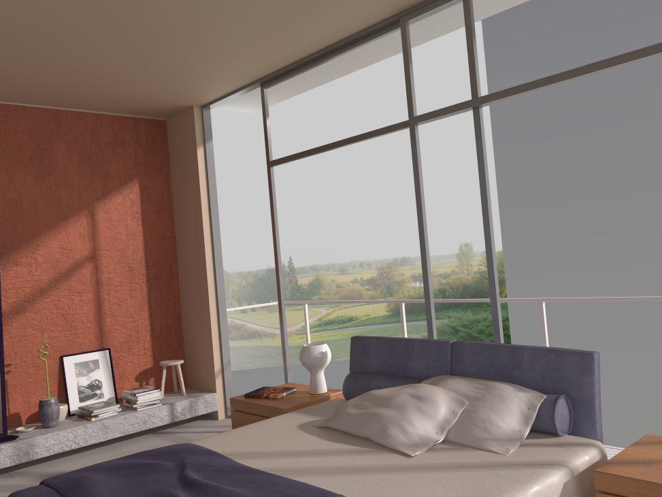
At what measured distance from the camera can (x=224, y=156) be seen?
22964 mm

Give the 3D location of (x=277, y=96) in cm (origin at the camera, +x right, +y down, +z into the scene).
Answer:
(-53, -152, 601)

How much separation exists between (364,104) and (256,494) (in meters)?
22.0

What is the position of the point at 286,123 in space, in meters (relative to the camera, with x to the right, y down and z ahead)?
(-1.69, -4.79, 23.12)

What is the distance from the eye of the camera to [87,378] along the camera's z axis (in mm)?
5709

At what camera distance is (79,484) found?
8.61ft

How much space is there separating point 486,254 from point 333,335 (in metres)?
19.5

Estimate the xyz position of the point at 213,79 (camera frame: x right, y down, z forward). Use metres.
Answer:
(-1.03, -1.48, 5.30)

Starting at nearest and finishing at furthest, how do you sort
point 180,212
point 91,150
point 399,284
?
point 91,150 → point 180,212 → point 399,284

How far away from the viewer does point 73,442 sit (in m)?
5.08

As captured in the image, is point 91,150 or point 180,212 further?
point 180,212

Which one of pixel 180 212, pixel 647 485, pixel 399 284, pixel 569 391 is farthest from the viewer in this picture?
pixel 399 284

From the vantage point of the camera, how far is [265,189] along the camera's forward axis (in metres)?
23.0

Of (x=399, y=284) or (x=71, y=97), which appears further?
(x=399, y=284)

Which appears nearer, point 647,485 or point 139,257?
point 647,485

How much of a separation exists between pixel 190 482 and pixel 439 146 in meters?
22.0

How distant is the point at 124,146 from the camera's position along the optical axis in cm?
618

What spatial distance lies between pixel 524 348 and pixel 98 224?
14.4ft

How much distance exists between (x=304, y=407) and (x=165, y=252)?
3.04 m

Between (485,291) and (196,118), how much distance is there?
18971 millimetres

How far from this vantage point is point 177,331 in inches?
253

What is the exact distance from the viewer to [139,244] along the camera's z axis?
6.21 m

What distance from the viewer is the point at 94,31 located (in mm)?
4075
